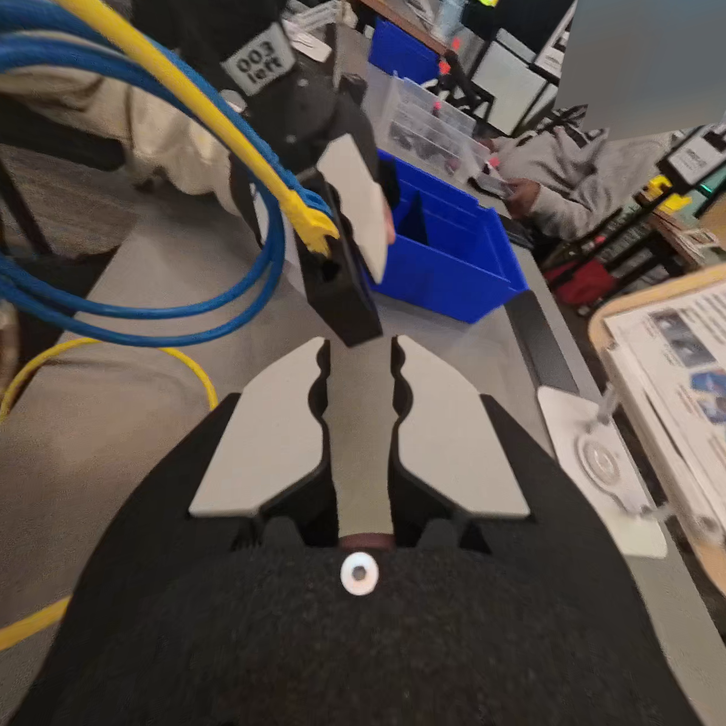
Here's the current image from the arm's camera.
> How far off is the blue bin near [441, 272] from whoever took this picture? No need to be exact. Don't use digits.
four hundred eleven millimetres
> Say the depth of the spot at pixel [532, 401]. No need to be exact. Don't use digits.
four hundred sixty-seven millimetres
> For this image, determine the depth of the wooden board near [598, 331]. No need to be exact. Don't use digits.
four hundred three millimetres
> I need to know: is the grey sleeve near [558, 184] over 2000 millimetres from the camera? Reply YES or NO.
NO
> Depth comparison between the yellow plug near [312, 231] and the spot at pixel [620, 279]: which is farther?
the spot at pixel [620, 279]
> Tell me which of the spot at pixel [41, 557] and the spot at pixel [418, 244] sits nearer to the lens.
the spot at pixel [41, 557]
